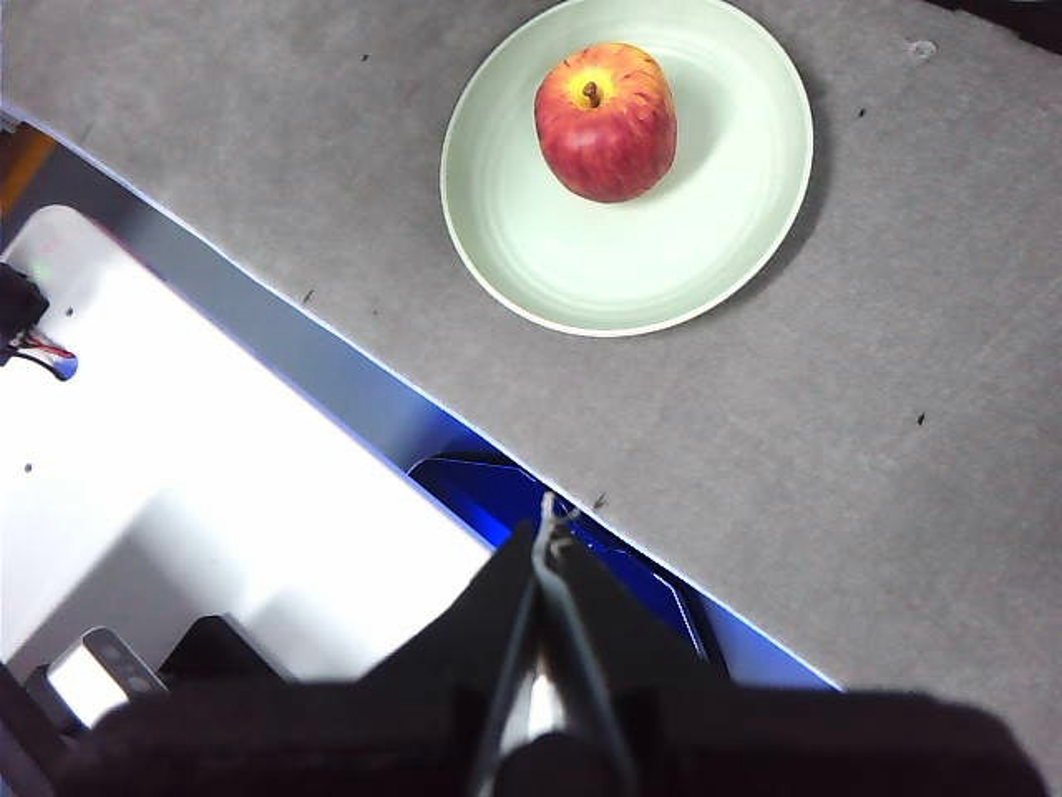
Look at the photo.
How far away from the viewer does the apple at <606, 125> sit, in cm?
35 centimeters, roughly.
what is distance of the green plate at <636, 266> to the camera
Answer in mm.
The green plate at <636, 266> sits about 406 millimeters away.
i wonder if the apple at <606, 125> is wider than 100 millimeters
No
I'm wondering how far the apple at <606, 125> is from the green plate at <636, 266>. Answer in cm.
Estimated: 8 centimeters.
